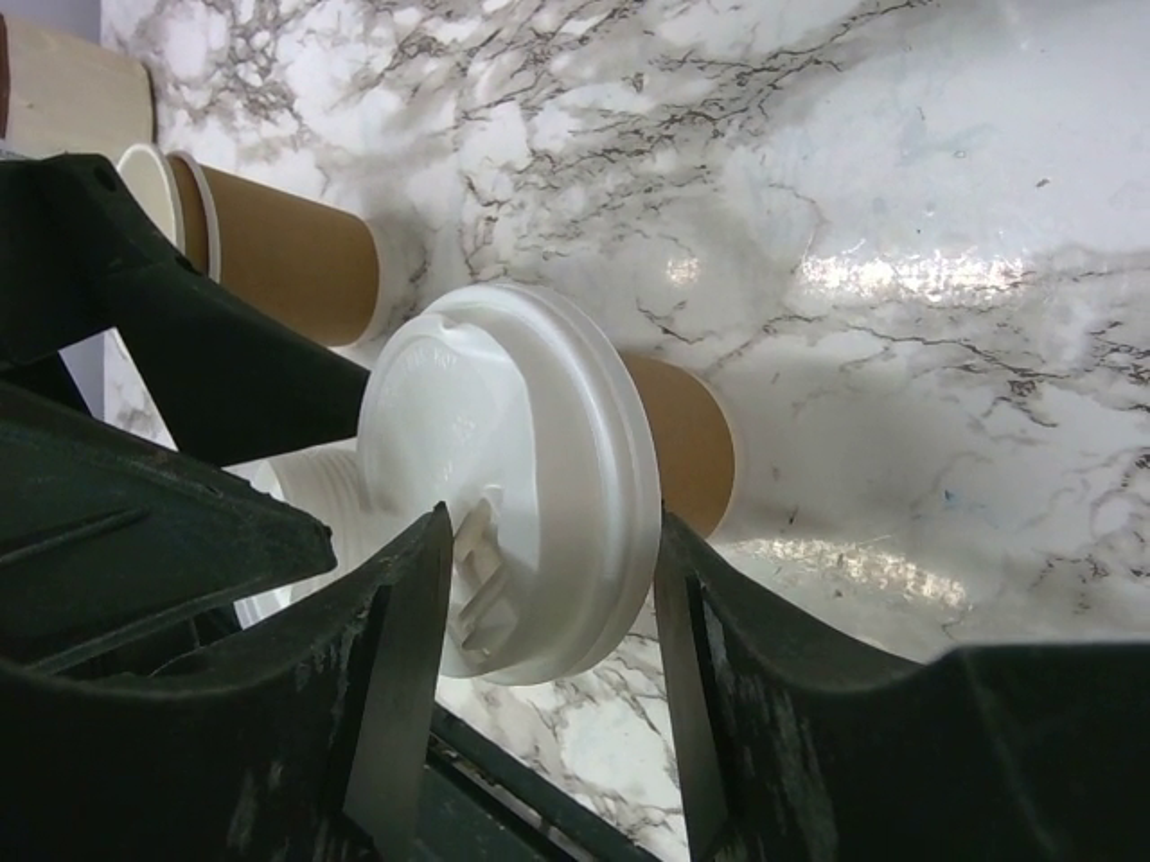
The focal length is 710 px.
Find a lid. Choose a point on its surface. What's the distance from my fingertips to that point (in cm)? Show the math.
Where the fingertips would meet: at (550, 528), depth ≈ 14.9 cm
Lid: at (505, 413), depth ≈ 14.5 cm
Forward = object depth − fingertip depth = 14.5 − 14.9 = -0.4 cm
Right of the fingertips ≈ -0.9 cm
Down from the fingertips ≈ -2.4 cm
Distance = √(forward² + right² + down²) = √((-0.4)² + (-0.9)² + (-2.4)²) = 2.6 cm
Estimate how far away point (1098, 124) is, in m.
0.161
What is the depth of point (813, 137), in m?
0.204
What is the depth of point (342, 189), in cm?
37.3
